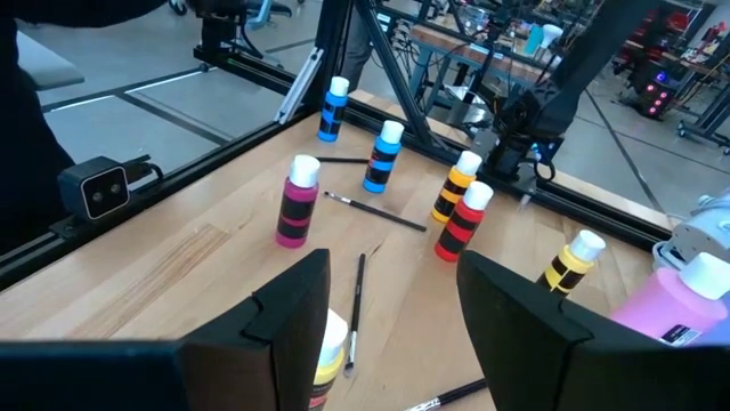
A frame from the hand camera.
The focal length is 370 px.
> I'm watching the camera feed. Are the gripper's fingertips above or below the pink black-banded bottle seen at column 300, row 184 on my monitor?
below
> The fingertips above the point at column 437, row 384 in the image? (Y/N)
Y
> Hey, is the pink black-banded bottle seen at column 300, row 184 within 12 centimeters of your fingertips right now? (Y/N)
N
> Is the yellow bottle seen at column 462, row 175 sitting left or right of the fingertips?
right
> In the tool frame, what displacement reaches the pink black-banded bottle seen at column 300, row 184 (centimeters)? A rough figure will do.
left by 7, down by 5 and forward by 24
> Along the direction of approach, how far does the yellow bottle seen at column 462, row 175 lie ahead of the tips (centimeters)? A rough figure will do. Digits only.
36
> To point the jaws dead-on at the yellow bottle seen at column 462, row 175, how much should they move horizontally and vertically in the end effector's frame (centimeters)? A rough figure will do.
right by 11 and down by 8
